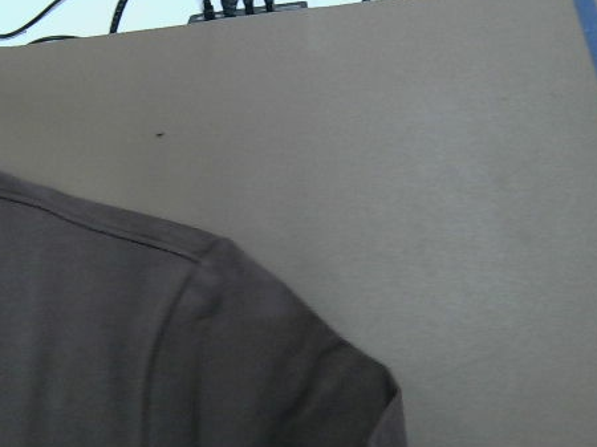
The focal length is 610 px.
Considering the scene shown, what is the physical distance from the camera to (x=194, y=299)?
25.8 cm

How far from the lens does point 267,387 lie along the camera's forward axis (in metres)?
0.24

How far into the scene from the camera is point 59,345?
0.837 ft

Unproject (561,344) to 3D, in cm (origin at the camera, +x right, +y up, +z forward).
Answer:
(9.8, -4.5, 23.6)

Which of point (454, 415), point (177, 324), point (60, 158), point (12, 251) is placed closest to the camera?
point (454, 415)

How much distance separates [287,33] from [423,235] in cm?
14.3

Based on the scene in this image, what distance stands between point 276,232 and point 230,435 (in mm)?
90

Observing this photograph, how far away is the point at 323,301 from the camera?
0.26 meters

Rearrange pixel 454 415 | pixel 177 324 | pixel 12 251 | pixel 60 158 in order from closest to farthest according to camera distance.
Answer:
pixel 454 415
pixel 177 324
pixel 12 251
pixel 60 158

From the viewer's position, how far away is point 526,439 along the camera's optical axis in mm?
220

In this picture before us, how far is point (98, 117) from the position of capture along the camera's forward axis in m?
0.32

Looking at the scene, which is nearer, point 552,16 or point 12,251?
point 12,251

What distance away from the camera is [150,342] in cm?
25.0

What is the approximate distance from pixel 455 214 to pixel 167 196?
5.18 inches

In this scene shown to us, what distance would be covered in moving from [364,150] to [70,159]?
148mm

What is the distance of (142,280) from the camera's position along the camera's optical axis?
26.6 centimetres

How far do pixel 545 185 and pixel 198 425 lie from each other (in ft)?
0.58

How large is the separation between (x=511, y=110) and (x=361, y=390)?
5.91 inches

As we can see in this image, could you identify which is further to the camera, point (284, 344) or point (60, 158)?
point (60, 158)

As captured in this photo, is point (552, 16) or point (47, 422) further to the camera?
point (552, 16)

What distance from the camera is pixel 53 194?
0.30 meters

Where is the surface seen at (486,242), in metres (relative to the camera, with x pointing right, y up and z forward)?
(0.078, -0.008, 0.261)

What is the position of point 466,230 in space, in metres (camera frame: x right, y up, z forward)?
(0.071, -0.003, 0.265)
